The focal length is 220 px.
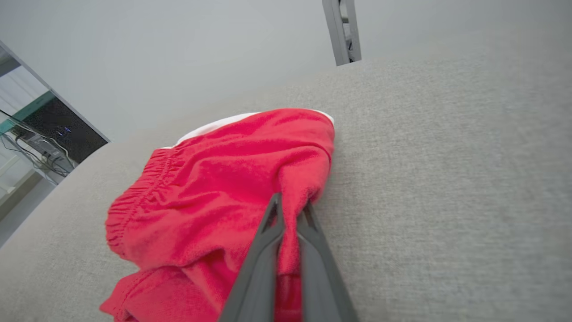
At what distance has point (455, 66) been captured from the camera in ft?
0.673

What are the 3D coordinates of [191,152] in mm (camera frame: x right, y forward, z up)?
(-65, 155, 5)

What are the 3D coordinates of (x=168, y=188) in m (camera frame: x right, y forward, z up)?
(-0.072, 0.137, -0.018)

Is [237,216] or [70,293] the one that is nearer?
[237,216]

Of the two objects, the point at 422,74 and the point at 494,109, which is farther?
the point at 422,74

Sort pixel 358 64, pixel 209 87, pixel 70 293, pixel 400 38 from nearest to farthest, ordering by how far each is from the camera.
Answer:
pixel 70 293, pixel 358 64, pixel 400 38, pixel 209 87

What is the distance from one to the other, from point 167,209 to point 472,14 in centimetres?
63.2

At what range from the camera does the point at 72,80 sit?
695 mm

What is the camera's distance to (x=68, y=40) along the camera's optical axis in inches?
23.35

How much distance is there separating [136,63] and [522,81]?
79.9 centimetres

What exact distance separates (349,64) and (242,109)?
0.513ft

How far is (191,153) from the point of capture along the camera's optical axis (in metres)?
0.153

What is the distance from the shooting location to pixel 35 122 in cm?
114.8

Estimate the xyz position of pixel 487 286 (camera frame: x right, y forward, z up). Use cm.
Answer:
(8.8, 9.2, -5.5)

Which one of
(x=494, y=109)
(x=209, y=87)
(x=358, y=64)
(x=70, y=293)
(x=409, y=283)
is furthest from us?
(x=209, y=87)

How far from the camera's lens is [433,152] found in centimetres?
14.5

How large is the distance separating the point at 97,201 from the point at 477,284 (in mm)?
377

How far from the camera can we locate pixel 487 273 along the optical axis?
3.73 inches

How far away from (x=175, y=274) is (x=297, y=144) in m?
0.099

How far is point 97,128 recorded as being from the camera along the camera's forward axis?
85.0 cm

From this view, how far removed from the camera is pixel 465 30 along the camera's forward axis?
45.2cm

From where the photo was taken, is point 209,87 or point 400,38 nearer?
point 400,38

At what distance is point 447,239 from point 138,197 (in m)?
0.176
